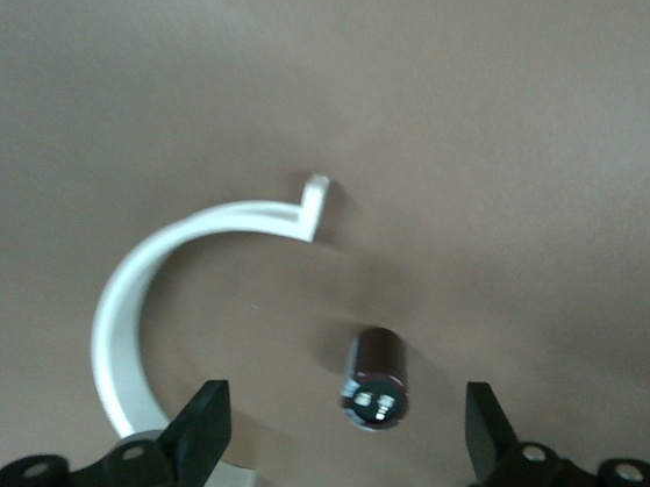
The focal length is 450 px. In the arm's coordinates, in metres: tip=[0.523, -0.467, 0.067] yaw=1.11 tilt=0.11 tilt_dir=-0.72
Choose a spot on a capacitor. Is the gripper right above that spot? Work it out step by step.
Capacitor: pixel (376, 386)
Going straight down, the gripper lands at: (351, 383)
Gap right in the image ~ 0.010 m
Gap up in the image ~ 0.000 m
Image right, in the arm's axes = (cos(yaw), sin(yaw)) = (cos(1.11), sin(1.11)) = (0.445, 0.896)
Image up, in the arm's axes = (-sin(yaw), cos(yaw)) = (-0.896, 0.445)
Move = gap right * image right + gap up * image up = 0.010 * (0.445, 0.896) + 0.000 * (-0.896, 0.445) = (0.004, 0.009) m
Target = tip + move = (0.523, -0.467) + (0.004, 0.009) = (0.527, -0.458) m
Distance to move = sqrt(0.004**2 + 0.009**2) = 0.010 m
Lined up (within 0.02 m)? 0.010 < 0.02, so yes
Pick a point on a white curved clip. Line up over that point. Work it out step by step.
White curved clip: pixel (133, 409)
Going straight down, the gripper lands at: (351, 383)
Gap right in the image ~ -0.114 m
Gap up in the image ~ -0.033 m
Image right, in the arm's axes = (cos(yaw), sin(yaw)) = (cos(1.11), sin(1.11)) = (0.445, 0.896)
Image up, in the arm's axes = (-sin(yaw), cos(yaw)) = (-0.896, 0.445)
Move = gap right * image right + gap up * image up = -0.114 * (0.445, 0.896) + (-0.033) * (-0.896, 0.445) = (-0.021, -0.117) m
Target = tip + move = (0.523, -0.467) + (-0.021, -0.117) = (0.502, -0.584) m
Distance to move = sqrt((-0.021)**2 + (-0.117)**2) = 0.119 m
Lined up to begin with (within 0.02 m)? 0.119 >= 0.02, so no
